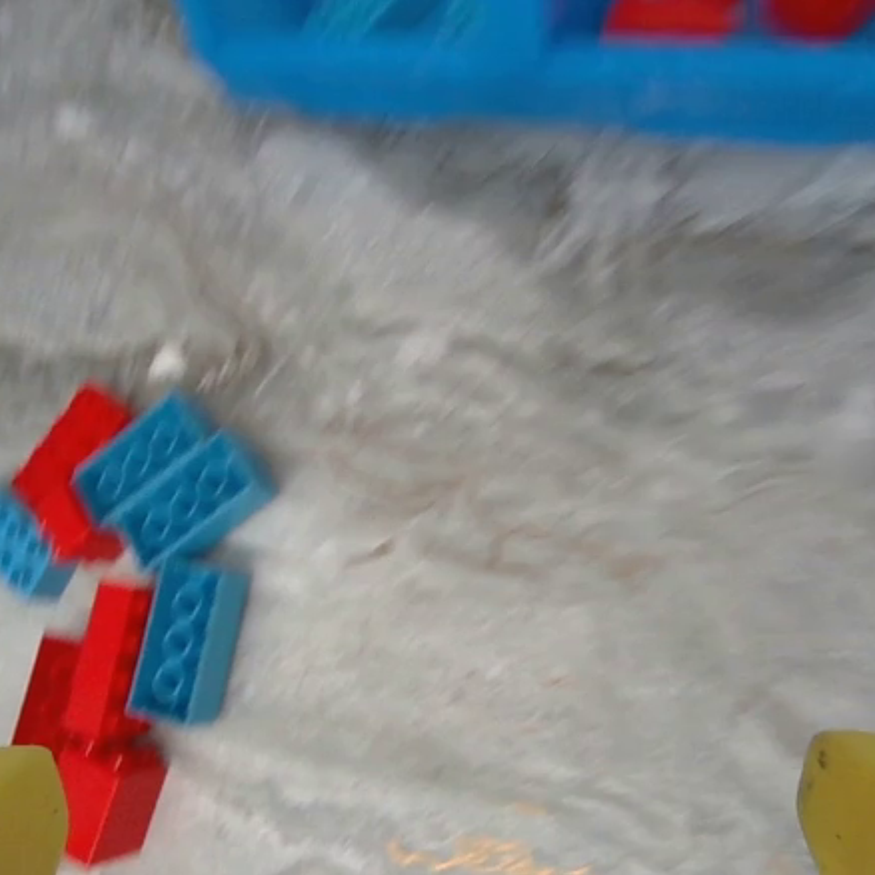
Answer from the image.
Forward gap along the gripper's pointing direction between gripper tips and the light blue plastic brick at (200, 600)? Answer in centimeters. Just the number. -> 20.2
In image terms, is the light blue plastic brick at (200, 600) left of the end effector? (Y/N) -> Y
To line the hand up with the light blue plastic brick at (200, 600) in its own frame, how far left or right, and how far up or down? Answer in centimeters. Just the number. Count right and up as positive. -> [-9.2, -11.1]
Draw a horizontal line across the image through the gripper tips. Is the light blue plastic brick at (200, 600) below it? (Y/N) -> N
